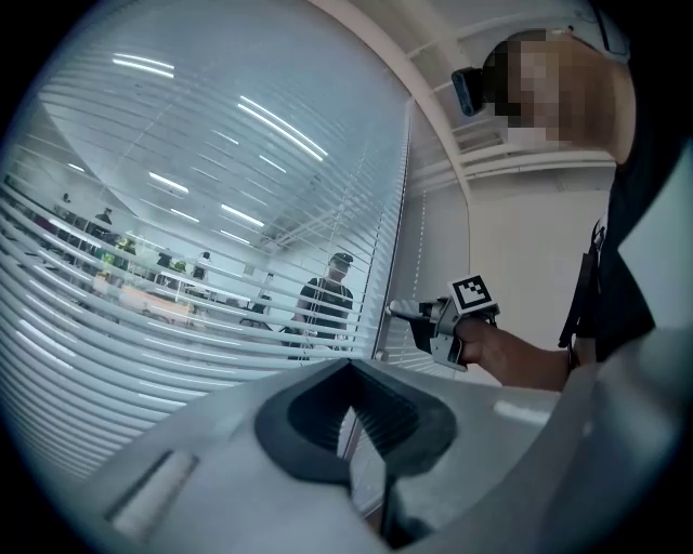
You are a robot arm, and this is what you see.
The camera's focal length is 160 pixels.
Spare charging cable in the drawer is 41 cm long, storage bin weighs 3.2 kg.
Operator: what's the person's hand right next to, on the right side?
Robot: a gripper device with a square marker
Operator: Please determine whether point (374, 352) is closer to the camera than point (400, 290). Yes or no?
Robot: Yes.
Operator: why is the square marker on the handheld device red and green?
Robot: It isn't, the square marker is black and white.
Operator: What's farther from the viewpoint: point (413, 305) or point (432, 348)?
Robot: point (413, 305)
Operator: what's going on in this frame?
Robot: A fisheye view of someone in dark clothing holding a gripper device near a window with blinds, with a busy bright room visible through the slats.
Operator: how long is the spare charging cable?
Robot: 41 cm
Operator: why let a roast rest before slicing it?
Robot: Resting lets the juices settle so less runs out when you cut it.
Operator: what is distance of the dark cap @ (342, 260) to the camera
(Unit: mm)
Robot: 319
Operator: Kindly provide the distance between the dark cap @ (342, 260) and point (374, 352). (Unit: mm)
Robot: 228
